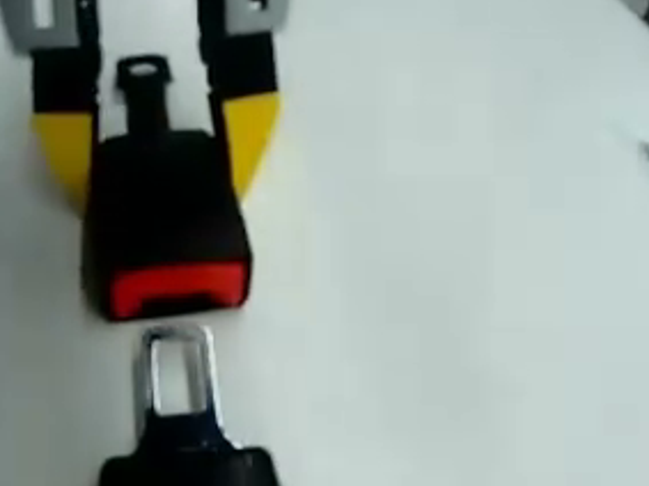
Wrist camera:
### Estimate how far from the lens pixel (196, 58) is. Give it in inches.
10.5

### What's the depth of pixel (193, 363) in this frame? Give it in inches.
6.0

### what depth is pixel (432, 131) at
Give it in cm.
27.3

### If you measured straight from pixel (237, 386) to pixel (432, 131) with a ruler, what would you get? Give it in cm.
18.7

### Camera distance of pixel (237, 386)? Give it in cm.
15.4

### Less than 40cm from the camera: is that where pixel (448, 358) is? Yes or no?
yes

